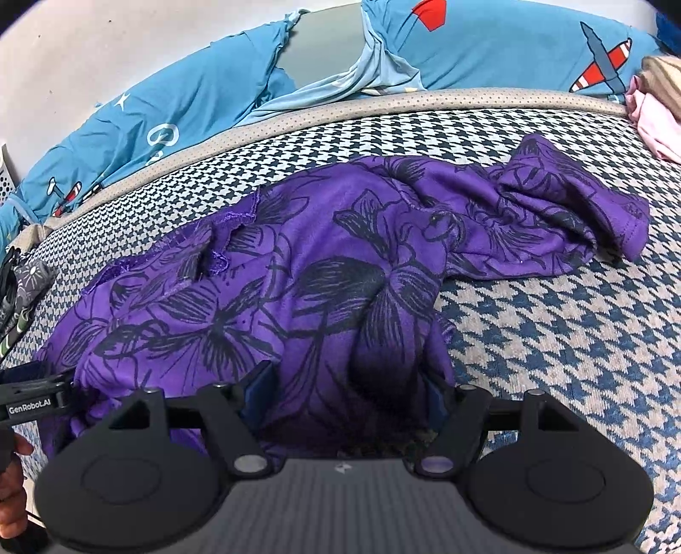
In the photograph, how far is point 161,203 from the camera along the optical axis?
39.5 cm

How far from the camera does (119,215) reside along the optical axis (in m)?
0.43

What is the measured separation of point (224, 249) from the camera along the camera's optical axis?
0.20 m

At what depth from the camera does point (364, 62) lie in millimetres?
347

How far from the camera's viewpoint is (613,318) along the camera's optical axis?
158mm

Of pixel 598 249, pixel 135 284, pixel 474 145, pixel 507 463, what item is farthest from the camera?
pixel 474 145

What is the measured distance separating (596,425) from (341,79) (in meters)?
0.47

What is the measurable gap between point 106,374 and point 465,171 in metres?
0.27

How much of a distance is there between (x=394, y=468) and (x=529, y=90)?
50.8 centimetres

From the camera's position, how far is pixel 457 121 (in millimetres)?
327

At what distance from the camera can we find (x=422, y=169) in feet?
0.75

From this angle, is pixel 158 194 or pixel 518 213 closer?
pixel 518 213

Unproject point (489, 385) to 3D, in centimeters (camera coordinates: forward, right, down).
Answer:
(16.4, 8.5, 5.1)

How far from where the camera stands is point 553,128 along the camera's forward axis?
0.29 metres

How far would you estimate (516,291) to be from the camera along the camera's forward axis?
19.4cm

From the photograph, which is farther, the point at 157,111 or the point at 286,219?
the point at 157,111

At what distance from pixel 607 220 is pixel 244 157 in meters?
0.42

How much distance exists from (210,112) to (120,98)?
22.7cm

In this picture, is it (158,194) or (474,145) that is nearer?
(474,145)

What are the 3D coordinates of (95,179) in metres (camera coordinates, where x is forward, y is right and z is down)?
(0.487, -0.519, -0.246)

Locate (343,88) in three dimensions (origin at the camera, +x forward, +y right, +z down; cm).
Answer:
(36.8, 0.3, -28.5)

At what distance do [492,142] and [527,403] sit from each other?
0.32 meters

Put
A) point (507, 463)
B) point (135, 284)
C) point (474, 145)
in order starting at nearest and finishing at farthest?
point (507, 463) < point (135, 284) < point (474, 145)
